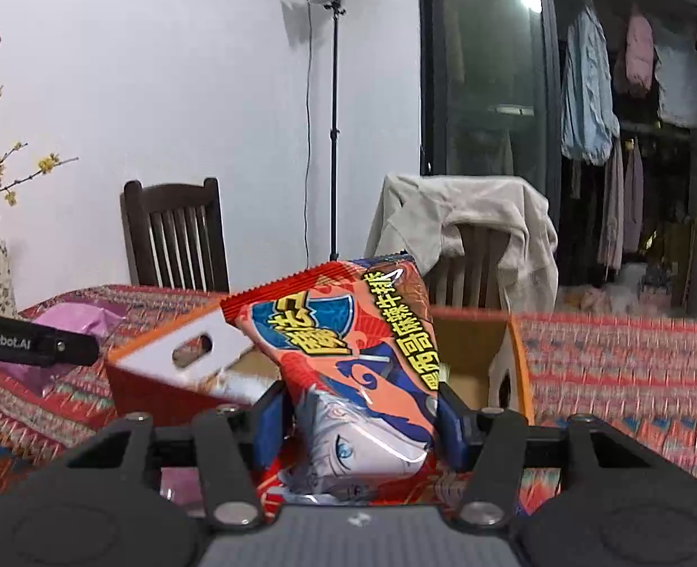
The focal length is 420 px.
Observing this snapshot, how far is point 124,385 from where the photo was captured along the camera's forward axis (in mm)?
295

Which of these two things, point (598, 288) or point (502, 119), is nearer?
point (502, 119)

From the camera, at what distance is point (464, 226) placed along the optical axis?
3.816 ft

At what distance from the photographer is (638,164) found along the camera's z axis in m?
2.496

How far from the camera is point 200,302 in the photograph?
0.706 m

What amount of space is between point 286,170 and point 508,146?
1.086 meters

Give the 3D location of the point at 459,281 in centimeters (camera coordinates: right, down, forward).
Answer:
(32.5, -0.7, 120.2)

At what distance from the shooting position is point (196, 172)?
45.95 inches

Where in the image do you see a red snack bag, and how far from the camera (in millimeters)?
[355, 364], 122 millimeters

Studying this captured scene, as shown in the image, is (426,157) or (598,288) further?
(598,288)

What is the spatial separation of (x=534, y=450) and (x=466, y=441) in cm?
1.6

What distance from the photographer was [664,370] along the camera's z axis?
1.342ft

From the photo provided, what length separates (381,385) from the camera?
0.117m

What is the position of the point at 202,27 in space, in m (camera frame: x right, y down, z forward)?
(-0.467, -0.809, 1.085)

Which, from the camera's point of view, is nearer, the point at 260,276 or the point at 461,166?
the point at 260,276

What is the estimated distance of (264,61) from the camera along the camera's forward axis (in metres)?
1.479

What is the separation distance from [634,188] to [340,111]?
90.00 inches

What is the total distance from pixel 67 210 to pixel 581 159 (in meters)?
2.574
